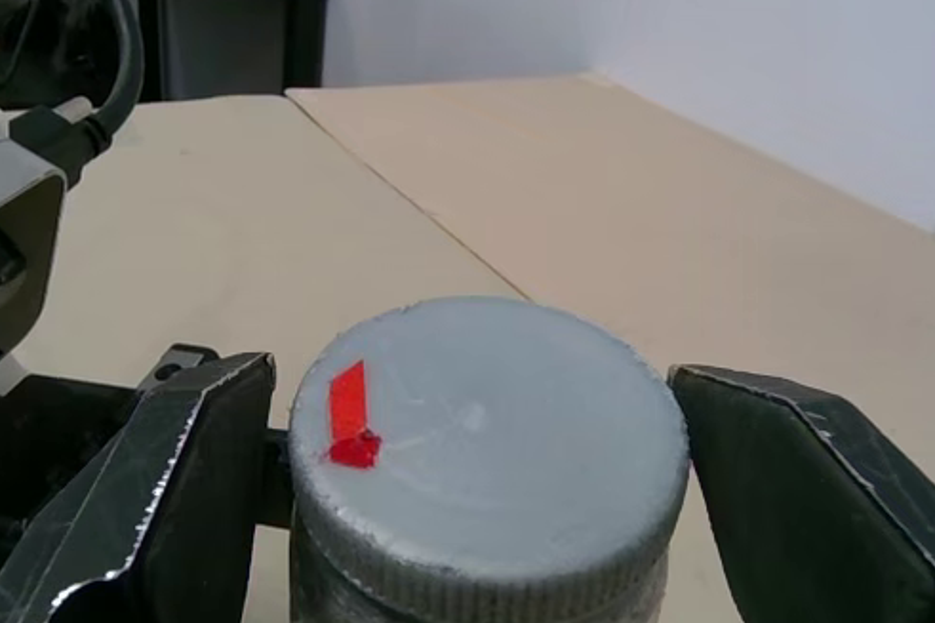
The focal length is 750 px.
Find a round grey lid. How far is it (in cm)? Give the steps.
Position in the image: (490, 450)
Opposite edges: (292, 463), (686, 463)
Size in pixels = 686 - 292 = 394 px
True size: about 4.3 cm
Depth = focal length * true size / size in pixels = 750 * 4.3 / 394 = 8.2 cm
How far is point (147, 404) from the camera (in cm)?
7.7
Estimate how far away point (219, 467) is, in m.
0.080
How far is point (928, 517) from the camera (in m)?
0.062
